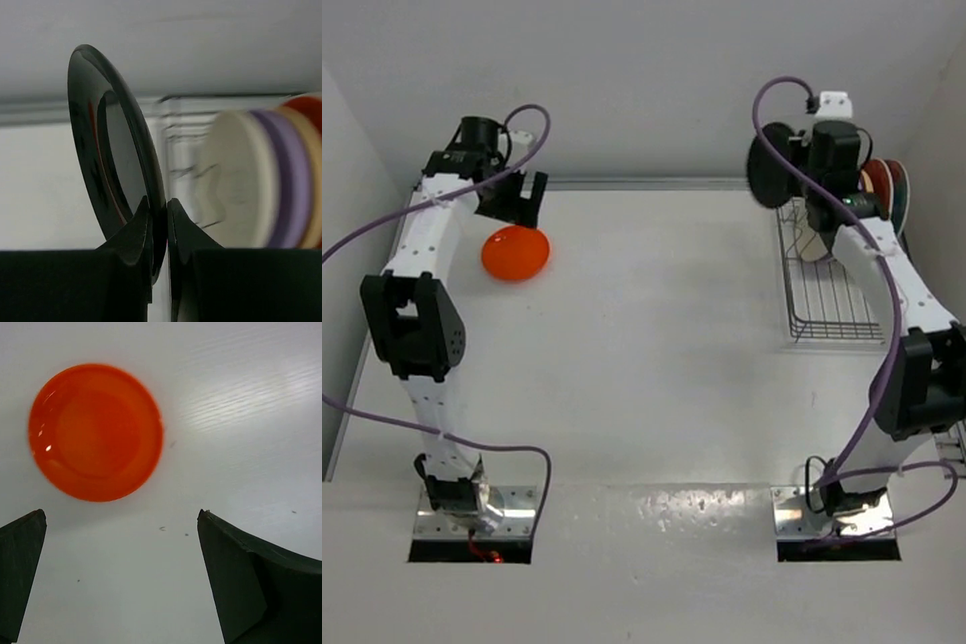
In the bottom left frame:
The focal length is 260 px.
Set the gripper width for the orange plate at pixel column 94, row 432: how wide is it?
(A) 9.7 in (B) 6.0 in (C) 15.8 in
B
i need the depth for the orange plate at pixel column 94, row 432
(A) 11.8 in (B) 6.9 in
A
